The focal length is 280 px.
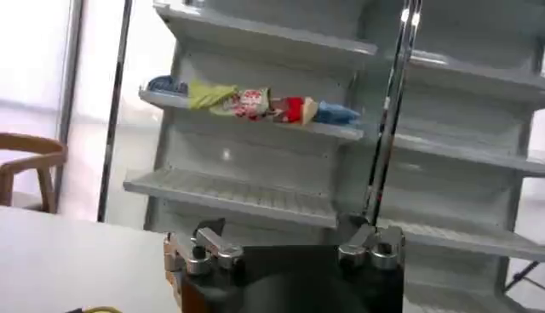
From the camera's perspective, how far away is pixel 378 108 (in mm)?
1026

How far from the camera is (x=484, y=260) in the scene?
1428mm

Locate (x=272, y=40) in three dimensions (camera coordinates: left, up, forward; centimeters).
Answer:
(1.5, 48.7, 112.7)

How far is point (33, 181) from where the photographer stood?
1699 mm

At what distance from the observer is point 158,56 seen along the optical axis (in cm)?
155.6

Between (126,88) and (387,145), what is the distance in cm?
96.0

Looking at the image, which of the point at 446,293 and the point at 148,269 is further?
the point at 446,293

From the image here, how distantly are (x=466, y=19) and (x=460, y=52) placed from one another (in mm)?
123

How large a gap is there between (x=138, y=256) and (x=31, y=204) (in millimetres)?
1278

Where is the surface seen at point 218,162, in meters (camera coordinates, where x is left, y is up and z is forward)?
(0.296, -0.005, 1.456)

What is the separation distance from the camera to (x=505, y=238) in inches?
49.78

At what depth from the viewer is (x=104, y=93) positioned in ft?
5.44

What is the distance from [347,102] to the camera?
1.43 meters

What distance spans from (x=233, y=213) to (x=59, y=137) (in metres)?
1.19

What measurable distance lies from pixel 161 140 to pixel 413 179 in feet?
4.14

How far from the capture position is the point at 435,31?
112.5 centimetres

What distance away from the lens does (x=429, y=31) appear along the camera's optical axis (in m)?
1.10

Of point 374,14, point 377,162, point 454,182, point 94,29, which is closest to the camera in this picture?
point 377,162

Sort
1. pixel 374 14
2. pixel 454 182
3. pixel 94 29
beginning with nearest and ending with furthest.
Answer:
1. pixel 374 14
2. pixel 454 182
3. pixel 94 29

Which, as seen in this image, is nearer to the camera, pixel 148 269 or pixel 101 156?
pixel 148 269

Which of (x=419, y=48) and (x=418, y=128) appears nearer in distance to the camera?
(x=419, y=48)

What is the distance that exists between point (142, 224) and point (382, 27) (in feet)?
4.66

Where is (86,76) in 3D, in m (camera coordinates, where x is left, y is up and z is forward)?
(1.121, 0.503, 1.652)
